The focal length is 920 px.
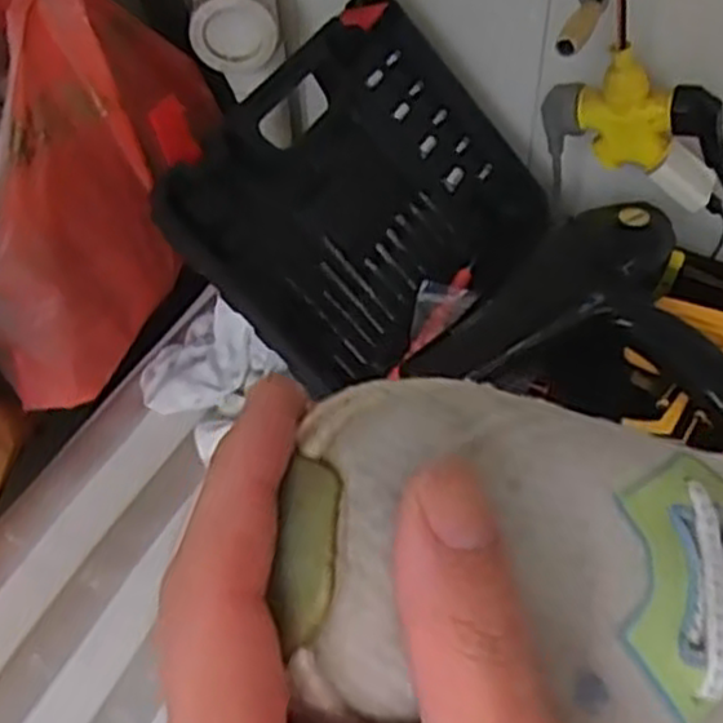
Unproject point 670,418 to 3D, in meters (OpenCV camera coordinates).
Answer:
(0.212, 0.039, 0.627)

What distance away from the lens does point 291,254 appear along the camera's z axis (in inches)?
25.37

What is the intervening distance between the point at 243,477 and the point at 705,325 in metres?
0.531

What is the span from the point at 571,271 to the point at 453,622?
519mm

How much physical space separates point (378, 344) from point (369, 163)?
14.9 cm

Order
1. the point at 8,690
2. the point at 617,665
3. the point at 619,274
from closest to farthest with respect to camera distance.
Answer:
the point at 617,665
the point at 8,690
the point at 619,274

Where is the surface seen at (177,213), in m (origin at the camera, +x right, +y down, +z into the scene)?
(-0.118, -0.095, 0.585)

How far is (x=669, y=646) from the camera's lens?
0.720 ft

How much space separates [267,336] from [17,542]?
0.226 m

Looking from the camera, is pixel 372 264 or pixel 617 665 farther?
pixel 372 264

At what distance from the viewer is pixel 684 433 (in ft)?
2.067

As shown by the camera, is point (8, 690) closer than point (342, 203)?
Yes

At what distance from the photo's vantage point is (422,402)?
8.97 inches

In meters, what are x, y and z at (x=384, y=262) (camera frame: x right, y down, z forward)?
(0.017, -0.076, 0.697)

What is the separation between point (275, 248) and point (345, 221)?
0.231 ft

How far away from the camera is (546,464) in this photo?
22.6cm

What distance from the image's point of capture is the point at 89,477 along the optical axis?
26.22 inches

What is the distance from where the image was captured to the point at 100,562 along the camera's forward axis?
0.653 m

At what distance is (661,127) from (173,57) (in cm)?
39.3

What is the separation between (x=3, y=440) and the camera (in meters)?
0.674

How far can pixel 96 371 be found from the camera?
687 millimetres

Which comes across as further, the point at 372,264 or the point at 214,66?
the point at 214,66

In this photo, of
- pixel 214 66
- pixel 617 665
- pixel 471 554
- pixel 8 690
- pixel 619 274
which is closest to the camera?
pixel 471 554
